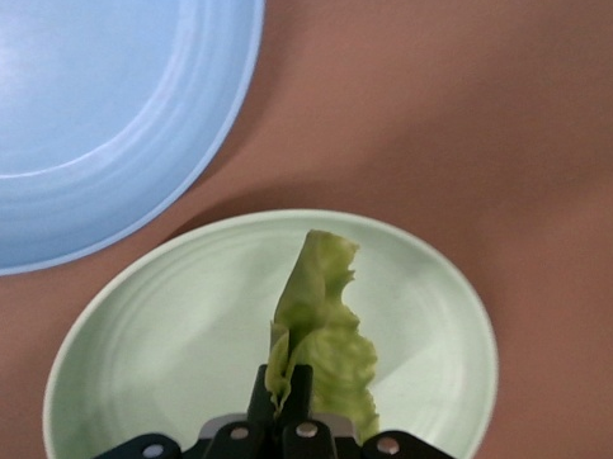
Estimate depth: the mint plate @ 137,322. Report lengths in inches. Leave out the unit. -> 8.3
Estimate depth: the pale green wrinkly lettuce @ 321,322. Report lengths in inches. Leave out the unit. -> 6.3
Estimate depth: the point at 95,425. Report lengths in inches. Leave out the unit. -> 8.6
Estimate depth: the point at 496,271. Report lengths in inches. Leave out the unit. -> 9.4
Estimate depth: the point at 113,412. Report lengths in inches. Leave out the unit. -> 8.8
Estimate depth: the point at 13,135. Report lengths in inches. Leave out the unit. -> 7.1
